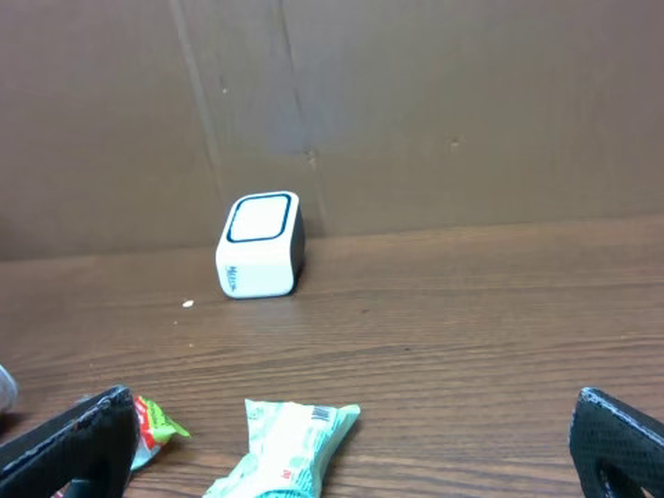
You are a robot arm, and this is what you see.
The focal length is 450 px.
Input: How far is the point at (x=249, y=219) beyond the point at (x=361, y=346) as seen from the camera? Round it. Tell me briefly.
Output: Just about 13 cm.
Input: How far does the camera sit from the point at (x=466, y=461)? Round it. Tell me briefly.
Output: The point at (x=466, y=461) sits about 29 cm away.
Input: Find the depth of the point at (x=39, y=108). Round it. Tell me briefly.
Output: The depth is 67 cm.
